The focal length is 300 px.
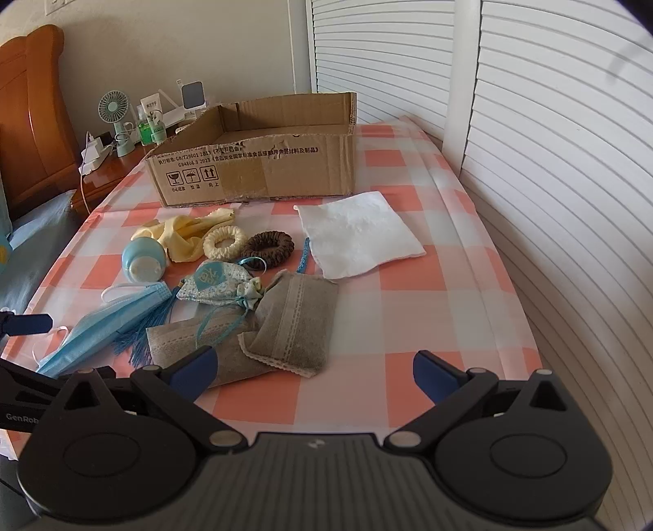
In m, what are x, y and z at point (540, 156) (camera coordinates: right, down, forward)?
(0.272, -0.148, 0.270)

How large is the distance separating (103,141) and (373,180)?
36.51 inches

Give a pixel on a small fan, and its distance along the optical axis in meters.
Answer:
(114, 114), 0.660 meters

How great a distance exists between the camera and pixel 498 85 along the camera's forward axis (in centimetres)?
28.2

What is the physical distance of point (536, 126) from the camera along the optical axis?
0.257 m

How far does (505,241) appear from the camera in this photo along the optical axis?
0.381 m

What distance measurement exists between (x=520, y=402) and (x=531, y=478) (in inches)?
1.13

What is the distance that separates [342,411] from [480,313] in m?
0.133

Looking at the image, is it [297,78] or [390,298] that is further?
[297,78]

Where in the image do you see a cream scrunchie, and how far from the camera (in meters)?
[225,241], 0.300 meters

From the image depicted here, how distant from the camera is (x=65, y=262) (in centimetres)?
31.1

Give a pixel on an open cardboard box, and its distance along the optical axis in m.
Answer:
[261, 172], 0.320 m

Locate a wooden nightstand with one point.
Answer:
(106, 172)

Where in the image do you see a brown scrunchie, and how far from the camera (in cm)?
(269,245), 29.0 cm

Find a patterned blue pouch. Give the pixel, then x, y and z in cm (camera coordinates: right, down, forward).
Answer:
(220,284), at (-7.6, 0.4, 23.8)

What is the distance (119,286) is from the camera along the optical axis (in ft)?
0.906

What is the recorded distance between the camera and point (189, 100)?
2.302ft

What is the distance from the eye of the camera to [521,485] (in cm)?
3.6

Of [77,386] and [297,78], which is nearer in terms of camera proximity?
[77,386]

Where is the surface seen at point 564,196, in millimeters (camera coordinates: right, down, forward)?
(290, -97, 257)

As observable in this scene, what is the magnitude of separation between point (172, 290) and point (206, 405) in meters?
0.125

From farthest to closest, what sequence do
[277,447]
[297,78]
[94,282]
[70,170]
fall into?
1. [297,78]
2. [70,170]
3. [94,282]
4. [277,447]

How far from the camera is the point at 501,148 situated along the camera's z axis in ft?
1.079
